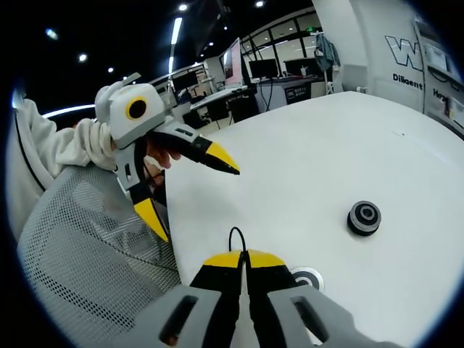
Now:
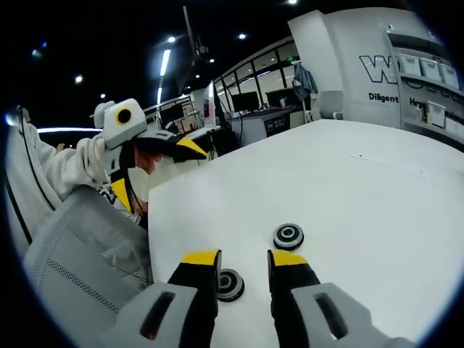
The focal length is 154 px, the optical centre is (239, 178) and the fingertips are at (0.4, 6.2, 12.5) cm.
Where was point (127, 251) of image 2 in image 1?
[139, 225]
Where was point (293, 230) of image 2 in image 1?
[372, 211]
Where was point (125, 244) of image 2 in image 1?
[135, 219]
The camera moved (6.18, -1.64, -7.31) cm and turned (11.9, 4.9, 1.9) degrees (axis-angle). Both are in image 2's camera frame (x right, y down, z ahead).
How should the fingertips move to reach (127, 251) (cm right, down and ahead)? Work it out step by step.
In image 1: (139, 225)
Lens distortion: too large to triangulate
Estimated depth ≈ 20.8 cm
Right of the camera ≈ -21.2 cm
Down from the camera ≈ 13.8 cm
From the fingertips = (right, down, depth) - fingertips = (-21.2, 13.8, 20.8) - (0.4, 6.2, 12.5) = (-21.6, 7.6, 8.3) cm
Between the fingers? no
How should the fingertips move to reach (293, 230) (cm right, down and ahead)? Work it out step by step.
In image 1: (372, 211)
Lens distortion: too large to triangulate
Estimated depth ≈ 19.3 cm
Right of the camera ≈ 7.3 cm
Down from the camera ≈ 7.3 cm
From the fingertips = (right, down, depth) - fingertips = (7.3, 7.3, 19.3) - (0.4, 6.2, 12.5) = (6.9, 1.1, 6.8) cm
Between the fingers? no
